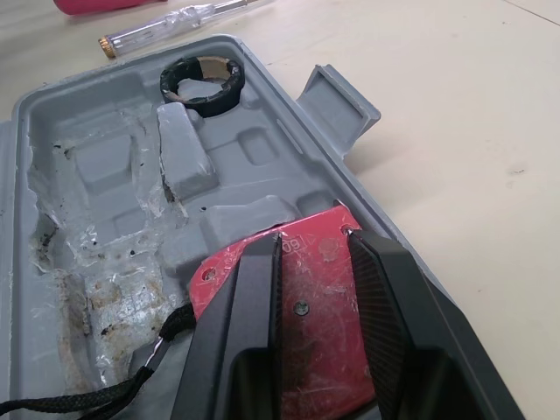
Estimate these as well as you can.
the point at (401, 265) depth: 2.9 in
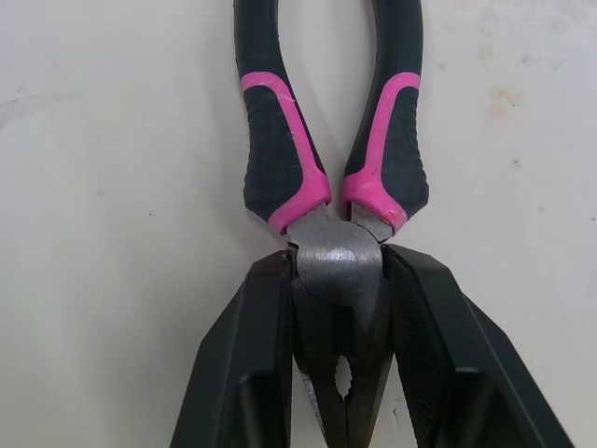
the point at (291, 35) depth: 4.7 in
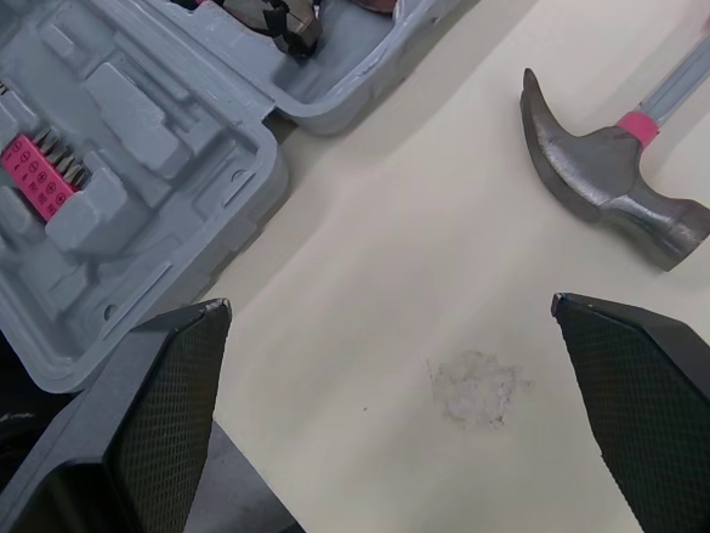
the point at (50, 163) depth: 7.8 in
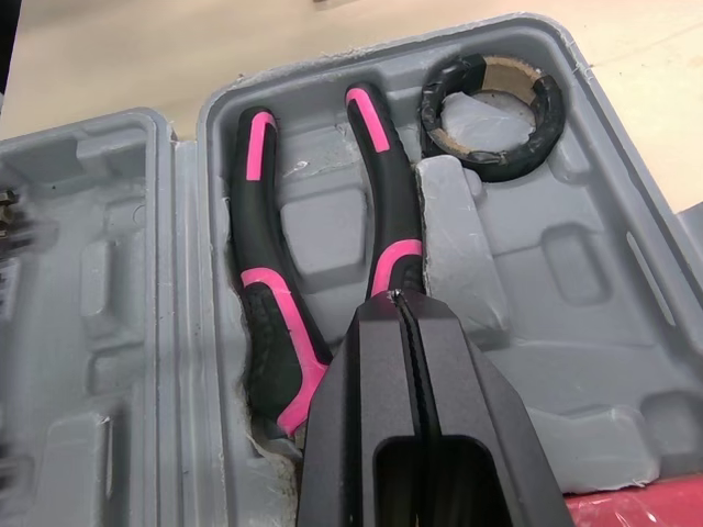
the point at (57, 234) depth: 5.8 in
